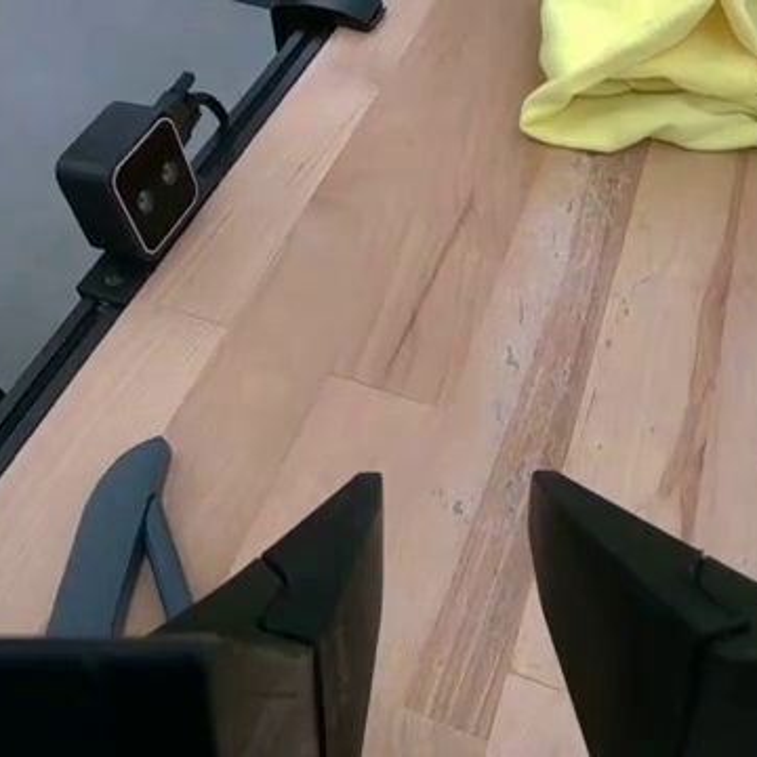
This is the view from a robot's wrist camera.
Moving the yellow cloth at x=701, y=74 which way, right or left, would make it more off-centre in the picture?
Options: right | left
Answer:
right
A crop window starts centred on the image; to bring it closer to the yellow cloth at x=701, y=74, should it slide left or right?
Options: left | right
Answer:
right
